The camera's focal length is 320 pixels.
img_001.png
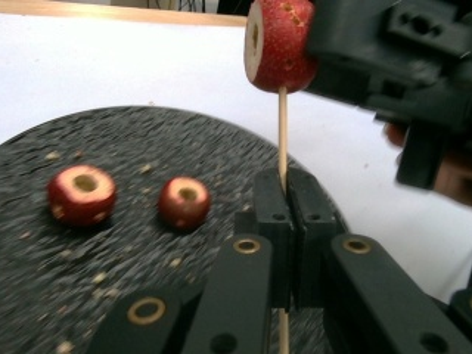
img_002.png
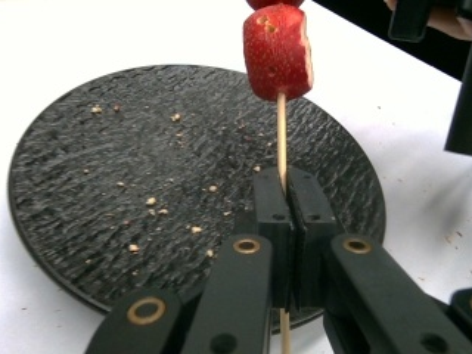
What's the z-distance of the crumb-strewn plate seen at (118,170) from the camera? It's about 183 mm away.
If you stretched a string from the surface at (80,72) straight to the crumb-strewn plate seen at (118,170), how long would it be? Just about 128 mm.
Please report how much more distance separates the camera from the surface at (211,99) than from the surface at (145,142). Roughly 42 mm farther from the camera.
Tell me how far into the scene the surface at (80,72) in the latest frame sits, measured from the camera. That's 262 mm.
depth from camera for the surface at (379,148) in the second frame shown The surface at (379,148) in the second frame shown sits about 269 mm away.
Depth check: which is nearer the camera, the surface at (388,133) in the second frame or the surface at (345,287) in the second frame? I'd say the surface at (345,287) in the second frame.
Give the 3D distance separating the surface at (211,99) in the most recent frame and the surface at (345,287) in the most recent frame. ~205 mm
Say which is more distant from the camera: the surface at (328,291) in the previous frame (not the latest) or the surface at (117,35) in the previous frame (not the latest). The surface at (117,35) in the previous frame (not the latest) is further away.
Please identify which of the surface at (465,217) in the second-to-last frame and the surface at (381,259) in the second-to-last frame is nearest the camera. The nearer one is the surface at (381,259) in the second-to-last frame.
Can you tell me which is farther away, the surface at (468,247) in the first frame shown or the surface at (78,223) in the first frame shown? The surface at (468,247) in the first frame shown is further away.
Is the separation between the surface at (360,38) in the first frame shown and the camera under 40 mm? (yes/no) no
